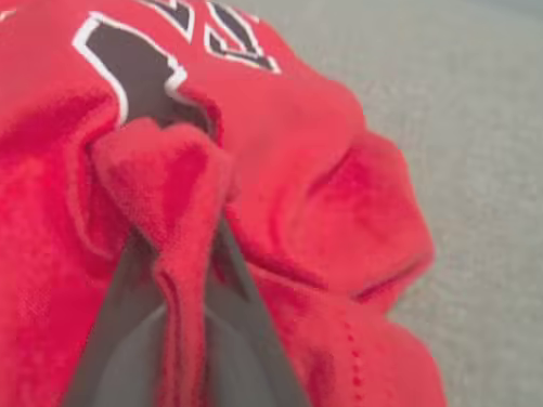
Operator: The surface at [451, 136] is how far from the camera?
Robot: 22.2 centimetres from the camera.
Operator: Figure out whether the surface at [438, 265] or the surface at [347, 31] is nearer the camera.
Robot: The surface at [438, 265], by the look of it.
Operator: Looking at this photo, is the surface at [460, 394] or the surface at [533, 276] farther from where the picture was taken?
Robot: I think the surface at [533, 276].
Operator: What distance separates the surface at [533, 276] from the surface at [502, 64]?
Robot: Just about 12.8 centimetres.
